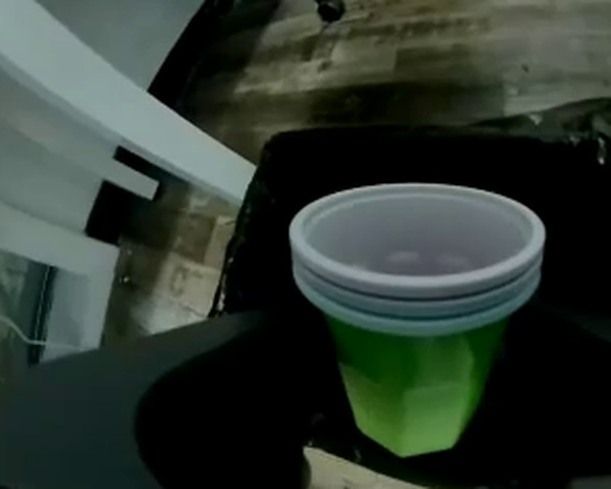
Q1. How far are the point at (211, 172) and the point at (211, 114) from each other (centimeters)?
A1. 52.2

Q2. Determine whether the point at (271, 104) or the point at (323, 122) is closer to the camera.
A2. point at (323, 122)

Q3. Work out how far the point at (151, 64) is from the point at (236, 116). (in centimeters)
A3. 38.1

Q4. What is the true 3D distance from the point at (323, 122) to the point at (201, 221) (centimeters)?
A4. 34.2

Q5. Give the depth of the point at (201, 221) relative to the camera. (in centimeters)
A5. 71.9

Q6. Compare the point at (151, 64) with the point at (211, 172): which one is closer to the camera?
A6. point at (211, 172)

